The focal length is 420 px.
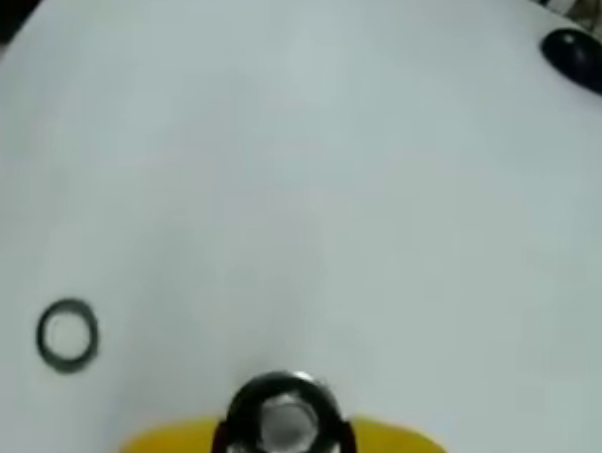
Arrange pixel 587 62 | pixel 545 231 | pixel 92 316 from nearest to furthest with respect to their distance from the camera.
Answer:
pixel 92 316 < pixel 545 231 < pixel 587 62

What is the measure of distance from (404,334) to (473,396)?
0.051 meters

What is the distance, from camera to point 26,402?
0.152m

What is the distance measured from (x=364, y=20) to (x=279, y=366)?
23.8 cm

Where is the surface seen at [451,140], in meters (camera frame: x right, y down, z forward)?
(0.094, -0.053, 0.246)

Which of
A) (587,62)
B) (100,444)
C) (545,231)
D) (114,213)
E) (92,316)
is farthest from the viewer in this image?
(587,62)

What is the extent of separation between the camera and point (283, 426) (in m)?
0.120

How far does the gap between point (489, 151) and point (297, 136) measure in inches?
4.91

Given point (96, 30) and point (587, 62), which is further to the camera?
point (587, 62)

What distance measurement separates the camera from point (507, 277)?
216mm

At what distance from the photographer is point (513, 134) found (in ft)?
0.851

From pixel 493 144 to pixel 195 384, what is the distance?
0.226 meters

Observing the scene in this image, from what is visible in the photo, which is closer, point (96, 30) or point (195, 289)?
point (195, 289)

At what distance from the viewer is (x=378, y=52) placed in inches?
10.45

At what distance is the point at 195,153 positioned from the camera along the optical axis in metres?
0.213

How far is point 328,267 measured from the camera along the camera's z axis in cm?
20.2

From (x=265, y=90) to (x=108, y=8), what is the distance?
0.138m

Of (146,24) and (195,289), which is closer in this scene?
(195,289)

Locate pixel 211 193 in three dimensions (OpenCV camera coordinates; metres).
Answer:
(-0.044, -0.016, 0.206)

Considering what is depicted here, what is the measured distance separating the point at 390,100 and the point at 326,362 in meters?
0.160

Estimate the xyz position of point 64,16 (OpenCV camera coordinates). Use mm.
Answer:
(-167, -153, 242)

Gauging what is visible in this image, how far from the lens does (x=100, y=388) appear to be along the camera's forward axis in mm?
162

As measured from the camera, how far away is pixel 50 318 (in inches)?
6.64
